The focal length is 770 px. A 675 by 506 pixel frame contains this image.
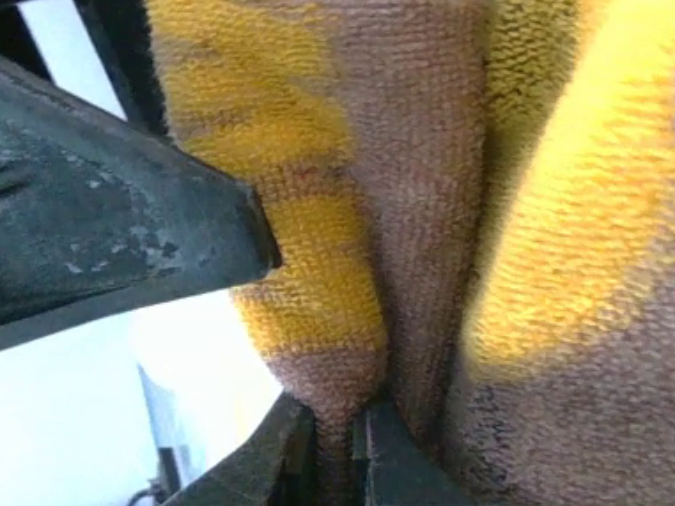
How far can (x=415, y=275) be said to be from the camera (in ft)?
0.406

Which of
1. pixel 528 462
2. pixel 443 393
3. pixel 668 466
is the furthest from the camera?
pixel 443 393

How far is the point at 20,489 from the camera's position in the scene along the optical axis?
80.9cm

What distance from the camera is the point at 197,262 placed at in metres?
0.112

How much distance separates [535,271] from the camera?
3.63 inches

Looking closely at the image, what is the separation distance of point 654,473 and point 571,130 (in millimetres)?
39

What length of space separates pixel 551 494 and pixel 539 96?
0.056 m

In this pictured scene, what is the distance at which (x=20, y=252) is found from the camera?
4.82 inches

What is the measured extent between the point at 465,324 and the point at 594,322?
37 millimetres

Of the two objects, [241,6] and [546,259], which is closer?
[546,259]

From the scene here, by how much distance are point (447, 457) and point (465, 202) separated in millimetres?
40

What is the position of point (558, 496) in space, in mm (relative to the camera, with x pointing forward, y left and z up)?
(97, -29, -32)

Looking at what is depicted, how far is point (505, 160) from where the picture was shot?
11.8 cm

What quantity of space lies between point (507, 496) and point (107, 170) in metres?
0.073

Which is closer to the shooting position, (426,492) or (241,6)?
(426,492)

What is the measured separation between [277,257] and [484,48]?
0.141 feet

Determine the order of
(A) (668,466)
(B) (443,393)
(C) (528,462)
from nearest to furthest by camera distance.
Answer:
(A) (668,466)
(C) (528,462)
(B) (443,393)

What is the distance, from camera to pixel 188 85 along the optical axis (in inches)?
4.73

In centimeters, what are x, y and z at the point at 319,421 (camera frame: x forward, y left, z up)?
(11.9, 0.3, -2.6)

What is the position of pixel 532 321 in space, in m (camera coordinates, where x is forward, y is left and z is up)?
(0.094, -0.024, -0.009)

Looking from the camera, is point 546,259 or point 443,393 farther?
point 443,393

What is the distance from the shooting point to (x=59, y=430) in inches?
31.47

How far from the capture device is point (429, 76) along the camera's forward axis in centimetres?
11.1
